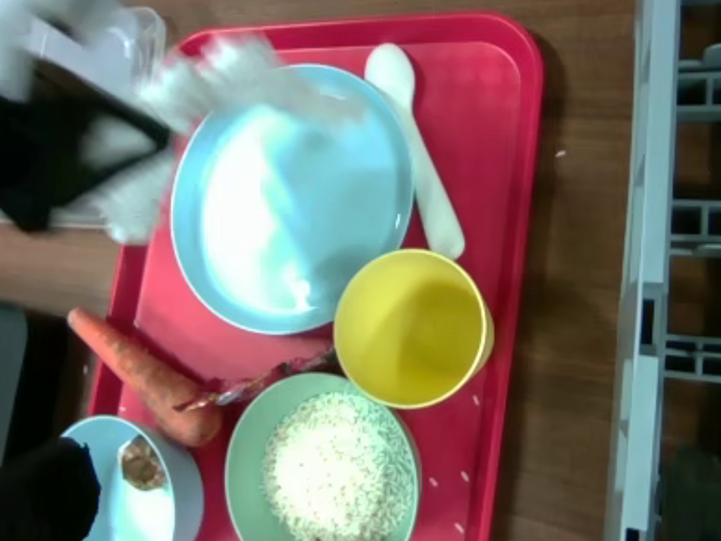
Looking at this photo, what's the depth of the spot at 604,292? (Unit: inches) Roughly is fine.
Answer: Approx. 13 in
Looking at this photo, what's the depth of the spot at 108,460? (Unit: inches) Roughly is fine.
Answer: Approx. 17 in
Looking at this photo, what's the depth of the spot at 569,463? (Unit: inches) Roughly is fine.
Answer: Approx. 13 in
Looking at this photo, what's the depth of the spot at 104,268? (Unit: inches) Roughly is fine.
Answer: Approx. 19 in
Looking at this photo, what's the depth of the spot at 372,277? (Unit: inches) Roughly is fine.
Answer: Approx. 12 in
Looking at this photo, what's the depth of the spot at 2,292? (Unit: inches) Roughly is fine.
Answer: Approx. 21 in
